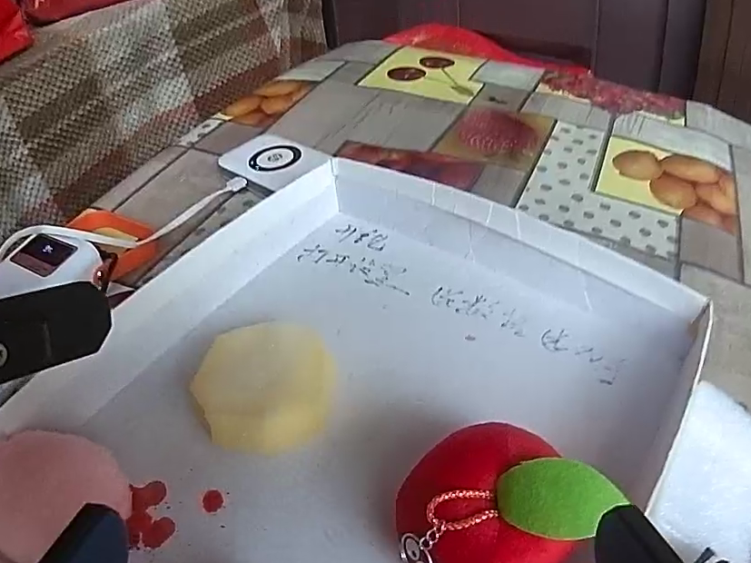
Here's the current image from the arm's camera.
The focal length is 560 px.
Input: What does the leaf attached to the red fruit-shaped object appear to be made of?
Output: The leaf appears to be made of felt or a similar soft fabric.
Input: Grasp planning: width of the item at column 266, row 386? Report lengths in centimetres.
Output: 7 centimetres
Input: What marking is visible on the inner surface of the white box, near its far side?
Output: There is dark handwriting on the surface.
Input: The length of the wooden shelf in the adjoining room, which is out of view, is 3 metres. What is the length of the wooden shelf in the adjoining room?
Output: The wooden shelf in the adjoining room is 3 metres long.
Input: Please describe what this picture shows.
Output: The picture shows a shallow white box on a table with a fruit-patterned cover, holding a red plush fruit with a green leaf, a pale yellow object and a pink rounded object, with small electronic devices nearby.
